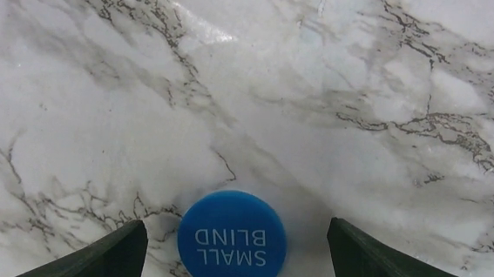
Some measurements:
Query: Please report the distance between the fingertips and the round blue plastic disc at pixel (230, 233). Answer in a sentence.
Result: The round blue plastic disc at pixel (230, 233) sits 6 mm from the gripper's fingertips.
